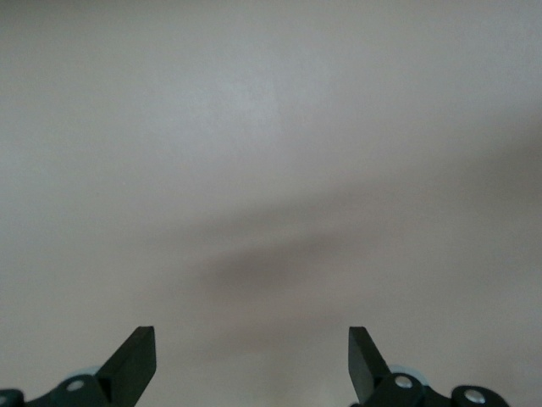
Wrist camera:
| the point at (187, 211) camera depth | 54.4 cm. |
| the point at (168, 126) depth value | 51.8 cm. |
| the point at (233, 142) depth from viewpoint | 52.7 cm. |
